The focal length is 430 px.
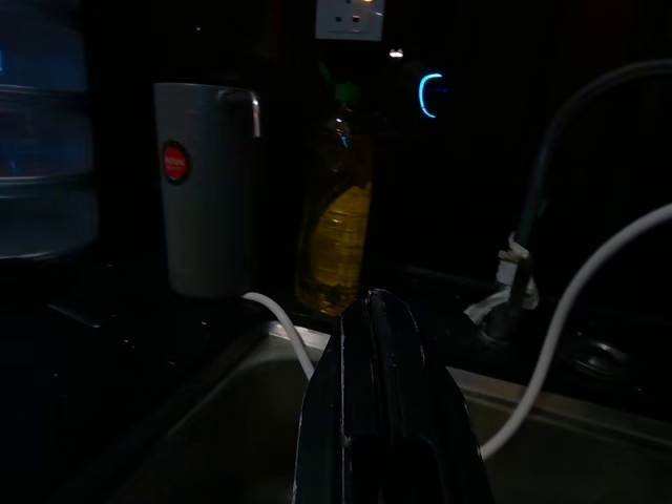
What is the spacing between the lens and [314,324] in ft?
1.534

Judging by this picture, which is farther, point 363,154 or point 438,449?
point 363,154

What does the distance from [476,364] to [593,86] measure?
0.270m

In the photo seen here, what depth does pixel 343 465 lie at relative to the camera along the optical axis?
0.202ft

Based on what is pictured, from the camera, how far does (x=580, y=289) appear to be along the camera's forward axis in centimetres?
36.1

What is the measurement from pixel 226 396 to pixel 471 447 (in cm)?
36.2

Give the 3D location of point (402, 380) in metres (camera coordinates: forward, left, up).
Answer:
(0.073, -0.011, -0.024)

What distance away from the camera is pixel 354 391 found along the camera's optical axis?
0.236ft

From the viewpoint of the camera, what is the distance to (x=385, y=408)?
70 mm

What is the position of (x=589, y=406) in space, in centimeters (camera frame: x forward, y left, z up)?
(39.3, -23.6, -15.3)

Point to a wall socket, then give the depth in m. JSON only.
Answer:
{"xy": [351, 16], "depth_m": 0.461}

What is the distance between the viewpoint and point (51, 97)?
0.493 meters

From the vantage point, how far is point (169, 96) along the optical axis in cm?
41.8

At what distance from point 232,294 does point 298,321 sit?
80 millimetres

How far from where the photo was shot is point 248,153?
17.46 inches

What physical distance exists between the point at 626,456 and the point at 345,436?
1.418 ft

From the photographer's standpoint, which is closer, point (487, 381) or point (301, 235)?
point (487, 381)

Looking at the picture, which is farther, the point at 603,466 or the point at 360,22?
the point at 360,22
